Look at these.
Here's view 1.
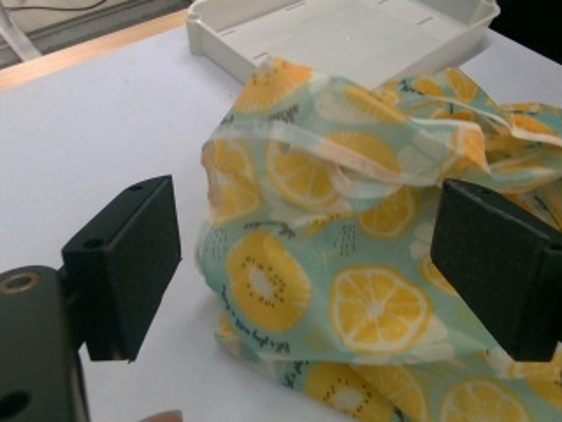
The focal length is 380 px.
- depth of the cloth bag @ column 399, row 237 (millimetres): 184
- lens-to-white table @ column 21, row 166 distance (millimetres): 296
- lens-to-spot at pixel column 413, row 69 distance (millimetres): 372
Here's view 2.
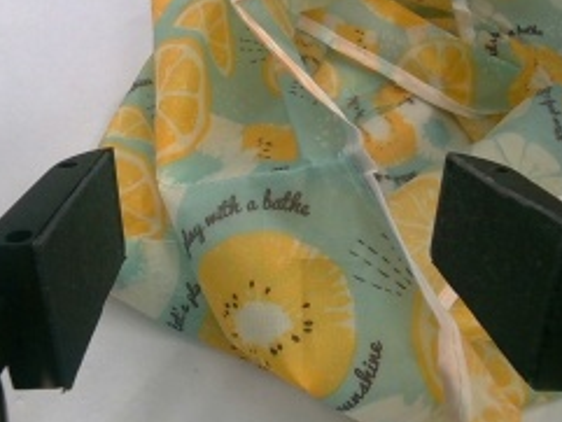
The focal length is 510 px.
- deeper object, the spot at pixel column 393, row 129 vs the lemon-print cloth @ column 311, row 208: spot at pixel column 393, row 129
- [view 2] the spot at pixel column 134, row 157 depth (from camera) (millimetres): 185
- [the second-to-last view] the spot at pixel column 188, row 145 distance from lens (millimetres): 325
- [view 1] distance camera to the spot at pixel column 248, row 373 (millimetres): 223
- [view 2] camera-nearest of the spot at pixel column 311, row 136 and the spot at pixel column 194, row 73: spot at pixel column 311, row 136
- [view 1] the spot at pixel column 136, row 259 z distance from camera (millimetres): 82
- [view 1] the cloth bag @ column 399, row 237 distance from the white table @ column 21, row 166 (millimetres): 287
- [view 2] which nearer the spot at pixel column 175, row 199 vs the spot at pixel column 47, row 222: spot at pixel column 47, row 222
